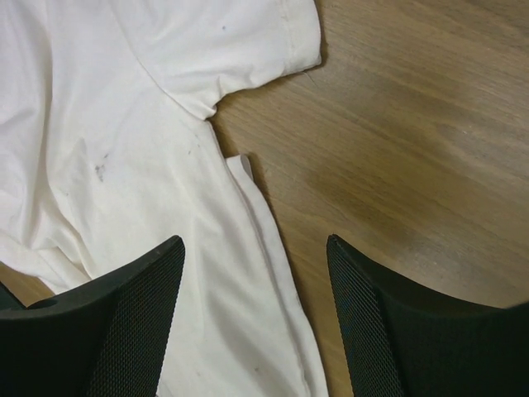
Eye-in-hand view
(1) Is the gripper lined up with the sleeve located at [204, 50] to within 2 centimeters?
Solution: No
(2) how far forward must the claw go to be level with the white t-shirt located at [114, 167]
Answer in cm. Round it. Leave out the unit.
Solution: 11
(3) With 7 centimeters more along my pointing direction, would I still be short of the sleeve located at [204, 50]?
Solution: Yes
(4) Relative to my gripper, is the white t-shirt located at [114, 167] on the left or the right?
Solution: left
